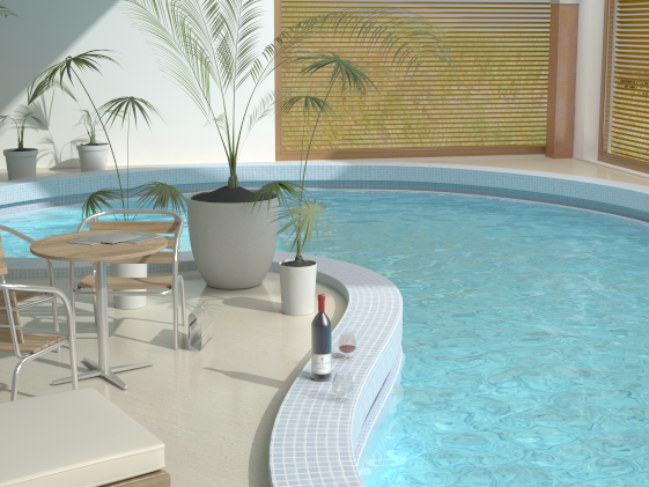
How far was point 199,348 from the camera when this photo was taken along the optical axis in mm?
5942

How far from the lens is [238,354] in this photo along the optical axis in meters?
5.86

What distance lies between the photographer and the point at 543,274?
8.84m

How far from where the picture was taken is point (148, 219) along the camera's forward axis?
1144 centimetres

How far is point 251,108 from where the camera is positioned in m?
14.0

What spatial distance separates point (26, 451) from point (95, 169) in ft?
32.9

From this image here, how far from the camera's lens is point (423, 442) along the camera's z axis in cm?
528

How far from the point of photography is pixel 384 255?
9616 mm

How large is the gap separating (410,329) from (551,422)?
6.11 ft

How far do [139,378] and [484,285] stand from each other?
12.5 feet

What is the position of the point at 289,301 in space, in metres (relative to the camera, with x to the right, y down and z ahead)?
(-0.22, 0.37, 6.63)

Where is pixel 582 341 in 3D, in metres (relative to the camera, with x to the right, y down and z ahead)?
(1.74, 0.66, 6.94)

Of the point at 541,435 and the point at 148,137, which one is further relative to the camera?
the point at 148,137

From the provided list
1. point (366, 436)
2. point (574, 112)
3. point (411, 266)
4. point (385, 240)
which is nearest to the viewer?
point (366, 436)

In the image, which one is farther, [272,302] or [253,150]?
[253,150]

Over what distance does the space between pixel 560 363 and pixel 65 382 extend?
3042mm

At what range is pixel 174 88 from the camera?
13713mm

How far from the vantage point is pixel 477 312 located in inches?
301

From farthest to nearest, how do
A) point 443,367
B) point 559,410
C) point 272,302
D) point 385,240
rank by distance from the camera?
1. point 385,240
2. point 272,302
3. point 443,367
4. point 559,410

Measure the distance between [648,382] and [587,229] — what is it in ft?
15.9

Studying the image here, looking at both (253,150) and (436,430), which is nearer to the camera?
(436,430)

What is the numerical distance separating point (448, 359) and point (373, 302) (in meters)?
0.60

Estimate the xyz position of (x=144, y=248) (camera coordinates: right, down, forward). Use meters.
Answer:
(-0.92, 0.02, 5.26)
